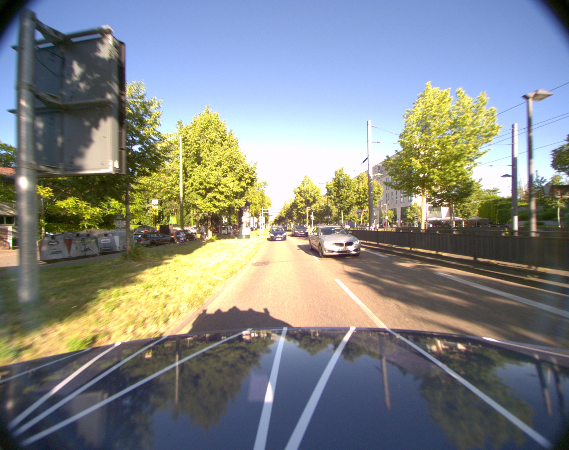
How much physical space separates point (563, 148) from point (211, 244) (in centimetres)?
2451

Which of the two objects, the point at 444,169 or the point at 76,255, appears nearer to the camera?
the point at 444,169

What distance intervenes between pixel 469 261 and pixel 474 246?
1.68 feet

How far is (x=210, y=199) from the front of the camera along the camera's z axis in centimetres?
1451

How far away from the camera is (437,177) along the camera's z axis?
781 cm

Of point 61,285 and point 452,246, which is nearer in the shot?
point 61,285

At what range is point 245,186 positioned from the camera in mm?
18365

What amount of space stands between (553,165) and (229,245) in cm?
2179

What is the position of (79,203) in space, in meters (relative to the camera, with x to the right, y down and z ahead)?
(-6.96, -0.79, 6.76)

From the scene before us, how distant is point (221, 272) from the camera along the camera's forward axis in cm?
672

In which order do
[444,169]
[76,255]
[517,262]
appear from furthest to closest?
[76,255], [444,169], [517,262]

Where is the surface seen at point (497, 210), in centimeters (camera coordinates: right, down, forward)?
(4325, -332, 4070)

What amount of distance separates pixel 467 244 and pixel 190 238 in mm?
24122

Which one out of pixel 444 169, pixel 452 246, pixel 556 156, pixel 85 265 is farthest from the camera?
pixel 556 156

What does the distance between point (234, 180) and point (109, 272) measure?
12693mm

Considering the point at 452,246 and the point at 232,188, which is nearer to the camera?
the point at 452,246

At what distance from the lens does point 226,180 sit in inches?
598

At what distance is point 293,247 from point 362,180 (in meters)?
29.2

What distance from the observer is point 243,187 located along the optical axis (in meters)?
18.2

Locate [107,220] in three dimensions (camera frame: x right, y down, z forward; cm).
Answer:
(-2490, -91, 2790)

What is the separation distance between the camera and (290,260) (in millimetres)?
9831

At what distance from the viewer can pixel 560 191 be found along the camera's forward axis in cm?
1237

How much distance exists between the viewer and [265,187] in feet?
172
